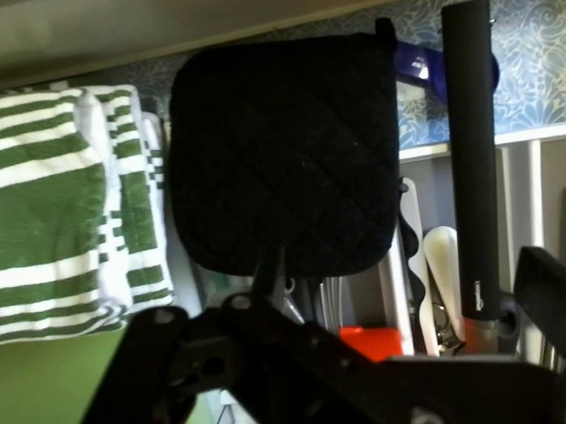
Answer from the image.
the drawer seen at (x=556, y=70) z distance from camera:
304mm
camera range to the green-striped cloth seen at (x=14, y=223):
300mm
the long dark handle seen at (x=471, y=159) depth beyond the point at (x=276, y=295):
145mm
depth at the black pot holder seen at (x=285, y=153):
295mm
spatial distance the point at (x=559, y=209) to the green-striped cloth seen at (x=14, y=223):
397mm
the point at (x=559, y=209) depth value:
329mm
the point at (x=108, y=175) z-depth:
285mm
